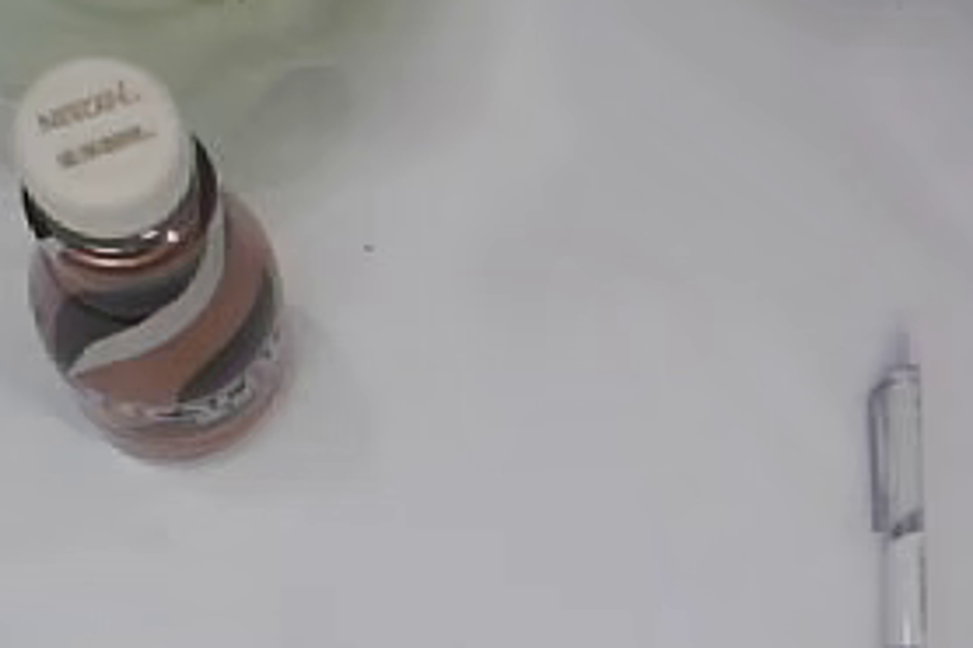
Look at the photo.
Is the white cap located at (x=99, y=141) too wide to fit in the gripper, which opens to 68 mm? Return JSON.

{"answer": false}

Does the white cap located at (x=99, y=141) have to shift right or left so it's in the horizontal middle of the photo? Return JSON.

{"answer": "right"}

